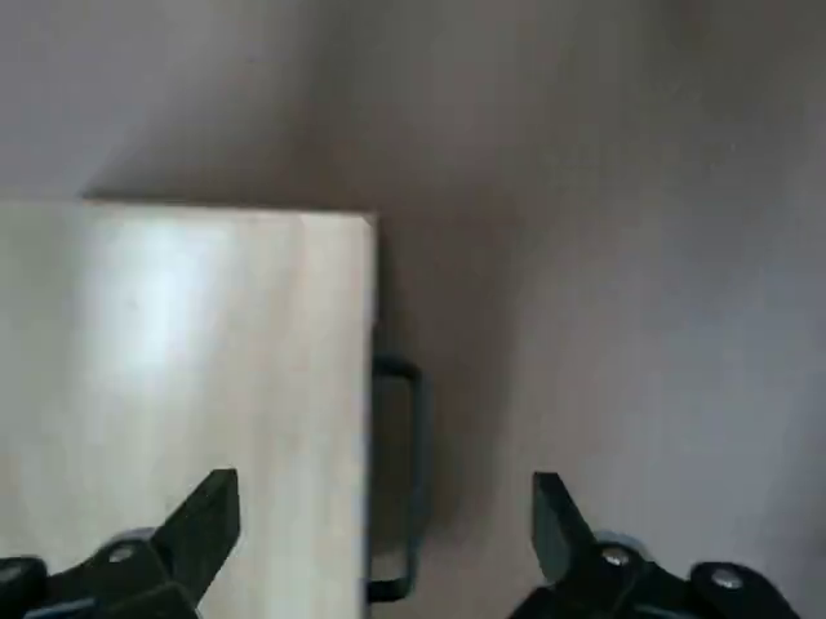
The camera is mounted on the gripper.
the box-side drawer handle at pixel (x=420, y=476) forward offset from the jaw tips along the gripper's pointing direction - 317 millimetres.
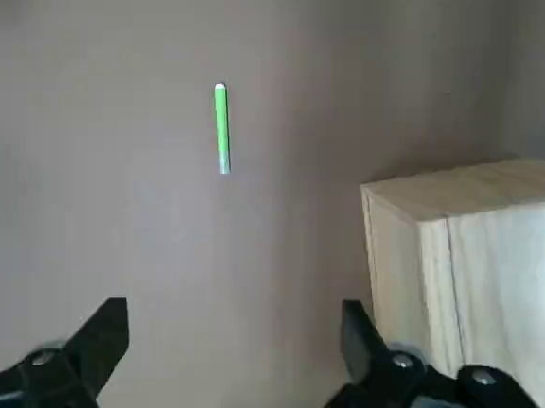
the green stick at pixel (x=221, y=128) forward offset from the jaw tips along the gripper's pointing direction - 413 millimetres.
